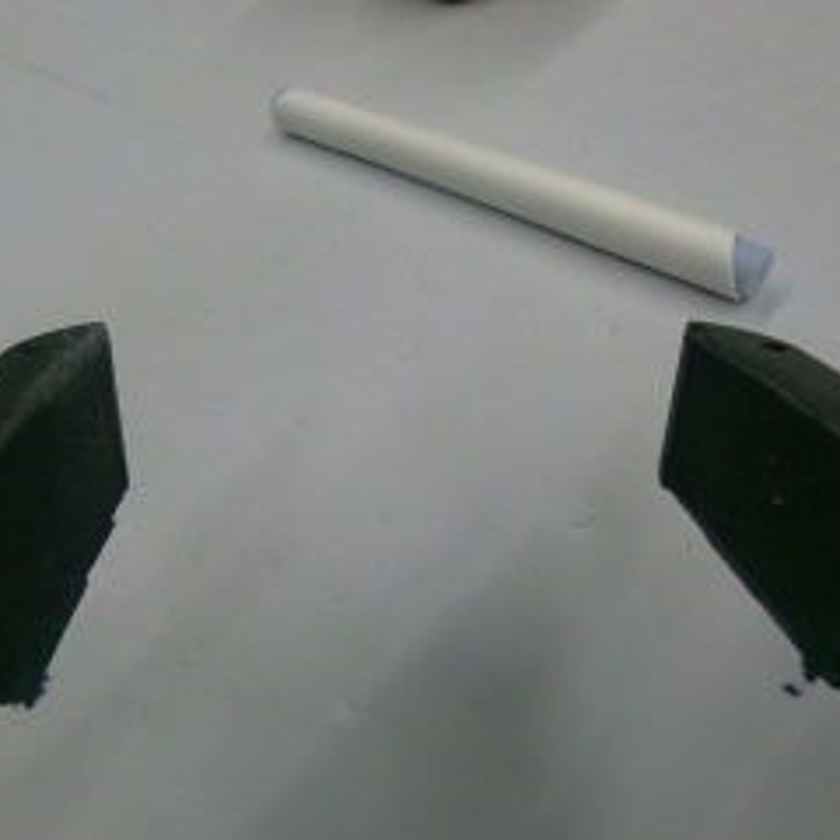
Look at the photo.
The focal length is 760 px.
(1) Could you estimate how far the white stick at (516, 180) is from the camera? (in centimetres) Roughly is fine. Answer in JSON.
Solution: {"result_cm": 18}
